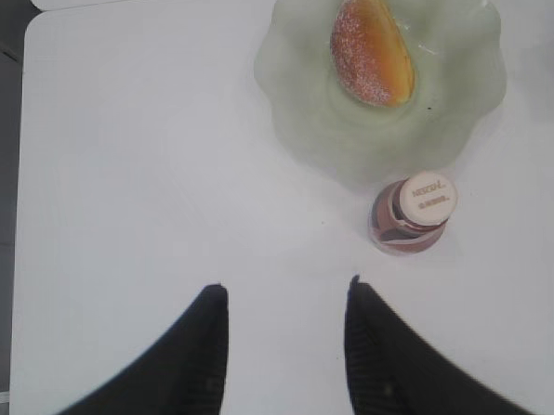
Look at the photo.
Q1. Out of point (61, 311) and the coffee bottle at pixel (413, 213), which one is the farther away?
A1. point (61, 311)

Q2. Does point (85, 221) appear closer to the camera than point (440, 136) in this picture?
A2. no

Q3. How far is point (375, 87) from me, looking through this camera (inches)? A rough figure will do. Number only.
A3. 16

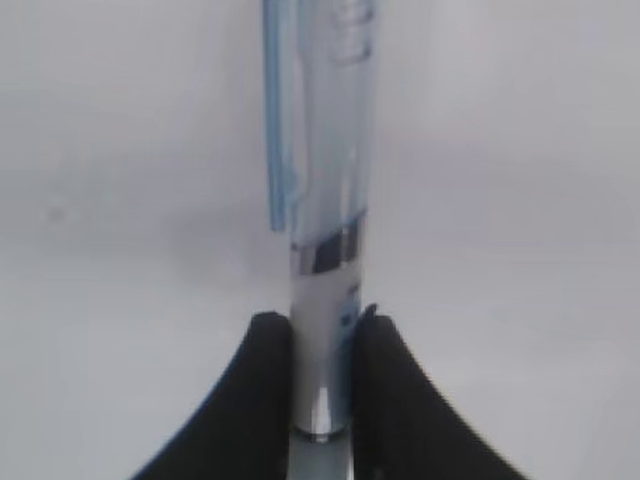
Q4. Does point (623, 75) appear closer to the camera than point (155, 280) in this picture?
A4. yes

Q5. How far is point (97, 376) from me, looking through this camera (inches)? A rough figure will do. Number only.
A5. 7

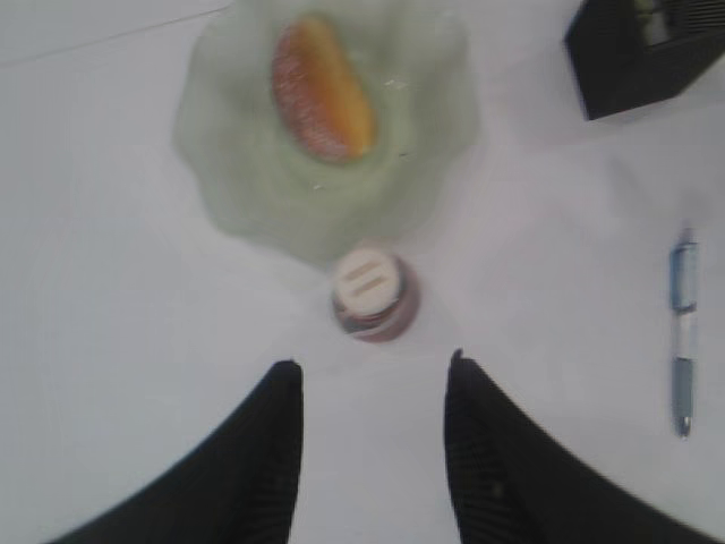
Q6. Does the plate at pixel (227, 147) appear closer to the camera than the coffee bottle at pixel (374, 296) in this picture?
A6. no

Q7. How far is the bread at pixel (320, 88) from me, looking through this camera (inches)? A rough figure will do. Number only.
A7. 15

